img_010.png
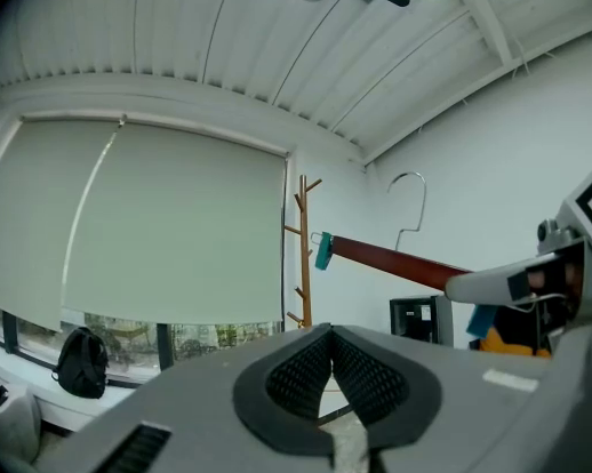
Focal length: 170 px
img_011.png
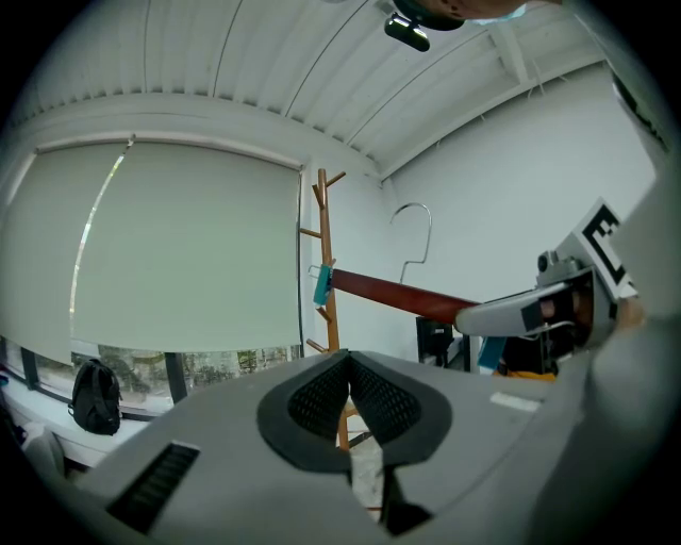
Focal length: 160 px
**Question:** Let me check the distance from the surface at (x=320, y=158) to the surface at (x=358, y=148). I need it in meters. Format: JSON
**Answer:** {"estimate_m": 0.55}

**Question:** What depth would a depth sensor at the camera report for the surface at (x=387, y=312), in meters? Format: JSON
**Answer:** {"estimate_m": 1.45}

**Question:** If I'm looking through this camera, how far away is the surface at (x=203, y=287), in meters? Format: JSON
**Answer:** {"estimate_m": 0.84}

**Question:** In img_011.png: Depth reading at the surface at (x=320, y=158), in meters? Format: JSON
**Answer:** {"estimate_m": 1.42}

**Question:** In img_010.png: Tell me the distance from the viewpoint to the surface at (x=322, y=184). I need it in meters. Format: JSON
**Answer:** {"estimate_m": 1.68}

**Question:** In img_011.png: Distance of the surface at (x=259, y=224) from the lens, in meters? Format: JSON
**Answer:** {"estimate_m": 1.15}

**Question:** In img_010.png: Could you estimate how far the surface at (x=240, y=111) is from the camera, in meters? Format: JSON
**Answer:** {"estimate_m": 1.42}

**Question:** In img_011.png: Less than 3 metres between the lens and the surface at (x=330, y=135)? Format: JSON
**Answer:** {"estimate": true}

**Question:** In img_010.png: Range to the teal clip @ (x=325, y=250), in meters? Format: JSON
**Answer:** {"estimate_m": 0.27}

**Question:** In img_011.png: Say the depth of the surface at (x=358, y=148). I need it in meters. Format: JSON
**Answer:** {"estimate_m": 1.62}

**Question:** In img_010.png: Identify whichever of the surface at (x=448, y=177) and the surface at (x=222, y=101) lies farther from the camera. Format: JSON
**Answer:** {"estimate": "surface at (x=222, y=101)"}

